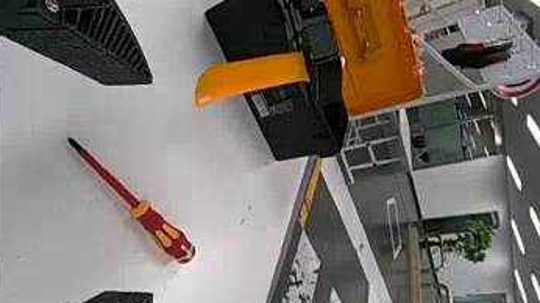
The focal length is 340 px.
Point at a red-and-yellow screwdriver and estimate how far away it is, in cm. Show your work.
Location: (172, 241)
Edges: (69, 137), (190, 258)
Apparent size = √((190 - 69)² + (258 - 137)²) = 171 px
Real size ≈ 19.1 cm
Distance from the camera = focal length × real size / apparent size = 340 × 19.1 / 171 = 38.0 cm
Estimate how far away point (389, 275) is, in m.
5.15
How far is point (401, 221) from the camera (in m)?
7.34
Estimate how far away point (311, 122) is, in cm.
67.2
